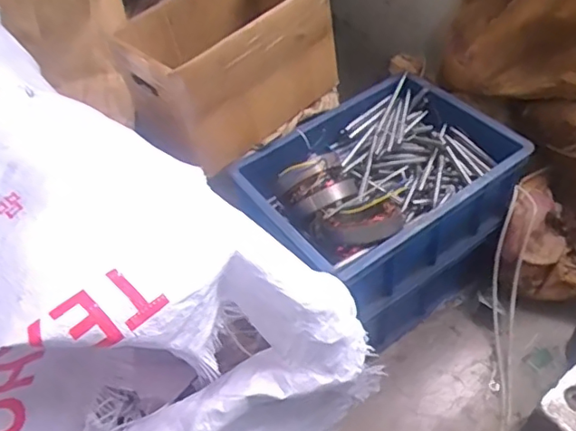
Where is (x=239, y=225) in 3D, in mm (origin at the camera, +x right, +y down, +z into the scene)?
(-65, 13, 764)

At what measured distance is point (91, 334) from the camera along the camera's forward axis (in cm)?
50.4

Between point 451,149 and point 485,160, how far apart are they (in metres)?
0.060

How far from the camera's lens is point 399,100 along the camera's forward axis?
1047 mm

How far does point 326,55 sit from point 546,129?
40.9 cm

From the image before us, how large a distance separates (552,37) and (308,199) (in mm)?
496

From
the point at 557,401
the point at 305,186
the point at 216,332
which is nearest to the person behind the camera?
the point at 557,401

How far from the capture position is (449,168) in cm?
96.4

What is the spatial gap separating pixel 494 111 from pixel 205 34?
1.882 feet

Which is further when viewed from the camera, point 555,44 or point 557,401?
point 555,44

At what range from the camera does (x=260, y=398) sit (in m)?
0.659

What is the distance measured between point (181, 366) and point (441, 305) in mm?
519

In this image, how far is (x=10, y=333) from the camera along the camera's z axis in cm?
48.6

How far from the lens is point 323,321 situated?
0.634 m

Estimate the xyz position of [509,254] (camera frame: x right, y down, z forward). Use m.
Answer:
(0.372, 0.066, 0.958)

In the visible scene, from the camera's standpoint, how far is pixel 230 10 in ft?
3.558

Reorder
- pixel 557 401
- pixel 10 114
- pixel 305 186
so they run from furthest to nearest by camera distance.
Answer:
pixel 305 186 → pixel 10 114 → pixel 557 401

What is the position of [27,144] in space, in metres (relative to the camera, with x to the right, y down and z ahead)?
(-0.334, -0.091, 0.732)

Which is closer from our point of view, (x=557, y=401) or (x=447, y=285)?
(x=557, y=401)

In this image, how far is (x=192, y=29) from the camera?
3.380ft

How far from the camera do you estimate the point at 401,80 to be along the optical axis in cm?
108.0

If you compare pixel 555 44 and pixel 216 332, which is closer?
pixel 216 332

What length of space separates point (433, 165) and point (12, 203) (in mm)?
658
